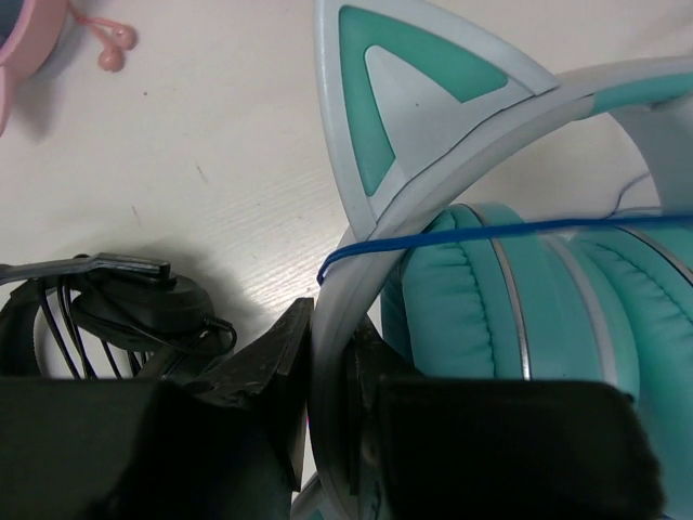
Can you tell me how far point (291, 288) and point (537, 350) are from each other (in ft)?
0.84

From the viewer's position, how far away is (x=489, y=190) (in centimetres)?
31.0

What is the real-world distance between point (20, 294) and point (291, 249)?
199 mm

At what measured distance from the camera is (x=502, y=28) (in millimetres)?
303

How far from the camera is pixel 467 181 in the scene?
0.09 m

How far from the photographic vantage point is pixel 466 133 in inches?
3.46

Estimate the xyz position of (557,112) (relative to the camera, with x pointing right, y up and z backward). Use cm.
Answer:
(4.3, 3.1, -8.6)

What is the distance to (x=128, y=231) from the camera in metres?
0.34

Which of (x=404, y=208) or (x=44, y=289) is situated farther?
(x=44, y=289)

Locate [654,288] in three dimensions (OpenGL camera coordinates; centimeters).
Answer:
(7.3, -0.6, -9.9)

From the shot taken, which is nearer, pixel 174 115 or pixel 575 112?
pixel 575 112

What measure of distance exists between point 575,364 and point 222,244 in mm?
288

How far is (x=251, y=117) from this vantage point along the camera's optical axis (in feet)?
1.07

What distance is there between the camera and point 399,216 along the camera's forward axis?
9.2 cm

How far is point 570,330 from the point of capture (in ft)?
0.30

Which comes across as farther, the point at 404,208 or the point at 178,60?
the point at 178,60

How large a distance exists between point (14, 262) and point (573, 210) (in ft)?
1.47

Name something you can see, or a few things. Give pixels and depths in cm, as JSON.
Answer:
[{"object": "headphones", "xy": [520, 293], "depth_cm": 9.0}, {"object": "teal ear cushion", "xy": [476, 314], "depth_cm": 8.8}]
